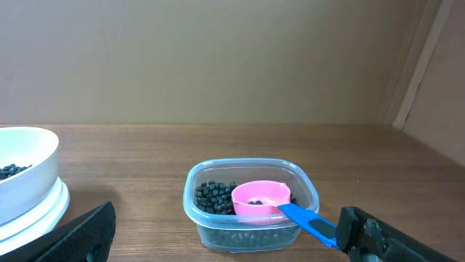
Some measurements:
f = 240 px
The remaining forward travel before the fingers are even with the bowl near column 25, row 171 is 13.8 cm.
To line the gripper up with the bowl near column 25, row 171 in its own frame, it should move 22.2 cm to the left and 7.4 cm down.
